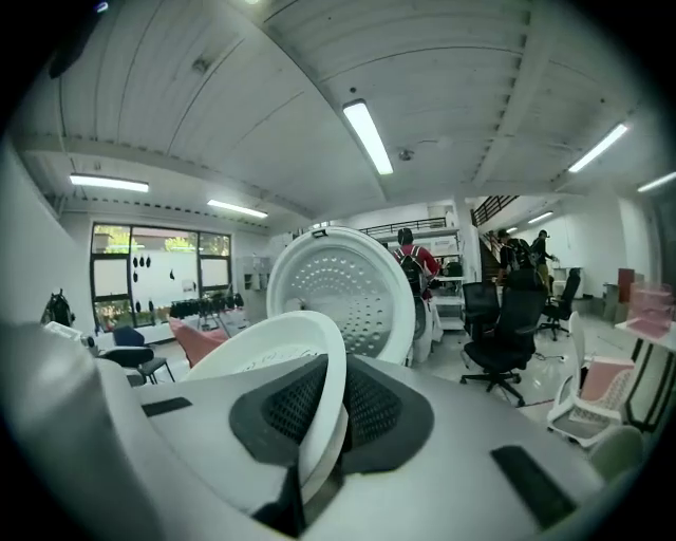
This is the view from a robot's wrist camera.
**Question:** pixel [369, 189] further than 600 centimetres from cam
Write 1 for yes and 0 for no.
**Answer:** 0

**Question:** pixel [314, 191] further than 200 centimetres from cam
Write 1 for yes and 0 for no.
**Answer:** 1

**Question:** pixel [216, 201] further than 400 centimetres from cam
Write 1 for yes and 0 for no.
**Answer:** 0

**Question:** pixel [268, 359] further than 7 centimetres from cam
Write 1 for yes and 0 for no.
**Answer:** 1

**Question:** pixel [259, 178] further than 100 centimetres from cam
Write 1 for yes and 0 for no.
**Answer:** 1

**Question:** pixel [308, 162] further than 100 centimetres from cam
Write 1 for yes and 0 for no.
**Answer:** 1

